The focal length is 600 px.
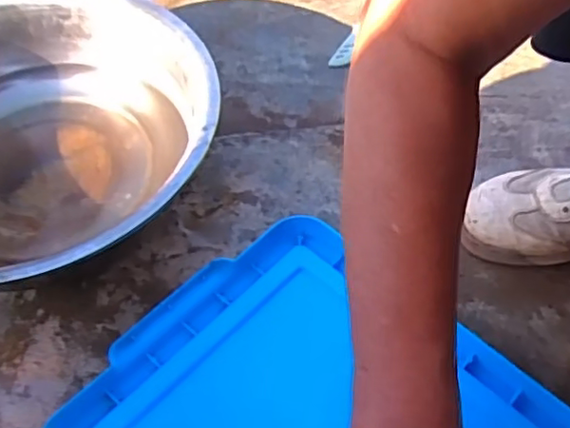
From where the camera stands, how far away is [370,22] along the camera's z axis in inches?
12.13

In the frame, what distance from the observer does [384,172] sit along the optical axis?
0.983 ft

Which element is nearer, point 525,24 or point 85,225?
point 525,24

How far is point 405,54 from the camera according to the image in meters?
0.290

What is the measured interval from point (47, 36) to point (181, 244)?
280mm

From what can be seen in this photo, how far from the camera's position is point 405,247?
297mm

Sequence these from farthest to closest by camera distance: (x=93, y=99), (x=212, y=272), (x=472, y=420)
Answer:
(x=93, y=99)
(x=212, y=272)
(x=472, y=420)

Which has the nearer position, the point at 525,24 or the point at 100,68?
the point at 525,24

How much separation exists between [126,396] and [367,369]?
23.9 centimetres

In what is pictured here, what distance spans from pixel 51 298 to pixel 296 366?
0.223 meters

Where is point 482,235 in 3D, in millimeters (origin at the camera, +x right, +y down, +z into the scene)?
(176, 20, 530)

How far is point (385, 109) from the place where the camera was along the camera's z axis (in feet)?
0.978

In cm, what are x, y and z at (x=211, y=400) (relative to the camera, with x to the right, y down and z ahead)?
(-5.9, 15.1, 47.6)

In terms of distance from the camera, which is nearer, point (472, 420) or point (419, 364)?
point (419, 364)

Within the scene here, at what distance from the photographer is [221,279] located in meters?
0.516

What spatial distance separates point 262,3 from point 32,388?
1.684 feet

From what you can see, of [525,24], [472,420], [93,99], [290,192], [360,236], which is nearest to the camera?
[525,24]

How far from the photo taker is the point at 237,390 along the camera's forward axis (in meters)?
0.484

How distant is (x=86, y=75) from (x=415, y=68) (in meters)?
0.476

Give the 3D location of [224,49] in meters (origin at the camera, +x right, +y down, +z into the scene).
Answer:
(-0.068, -0.186, 0.717)

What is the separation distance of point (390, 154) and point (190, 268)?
0.295m

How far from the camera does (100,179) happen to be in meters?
0.601

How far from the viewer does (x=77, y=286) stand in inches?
21.31
